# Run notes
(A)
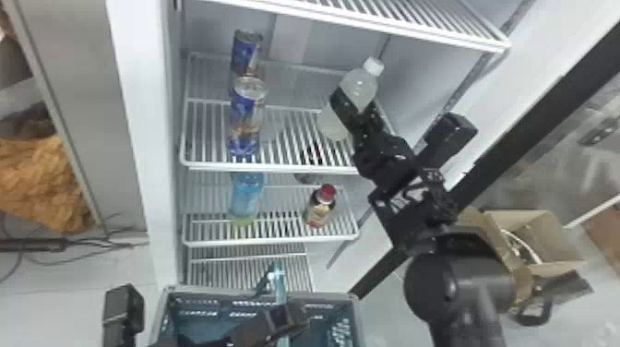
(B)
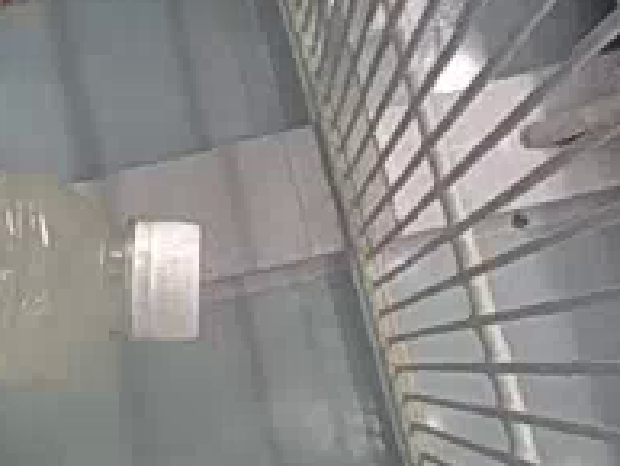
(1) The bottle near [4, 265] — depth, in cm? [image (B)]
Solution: Somewhere near 14.1 centimeters.
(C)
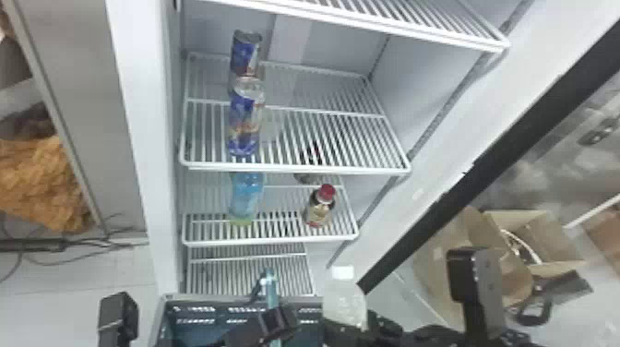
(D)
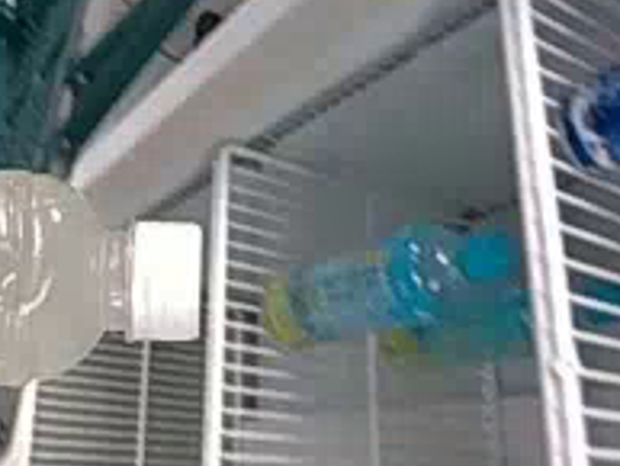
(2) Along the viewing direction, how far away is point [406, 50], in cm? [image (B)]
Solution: Roughly 27.8 centimeters.
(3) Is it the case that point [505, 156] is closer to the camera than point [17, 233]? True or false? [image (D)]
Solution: false
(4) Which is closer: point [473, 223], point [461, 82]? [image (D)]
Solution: Point [461, 82] sits closer.
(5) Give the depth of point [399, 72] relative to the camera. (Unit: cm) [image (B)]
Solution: Roughly 28.5 centimeters from the viewpoint.
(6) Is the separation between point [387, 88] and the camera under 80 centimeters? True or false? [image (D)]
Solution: true
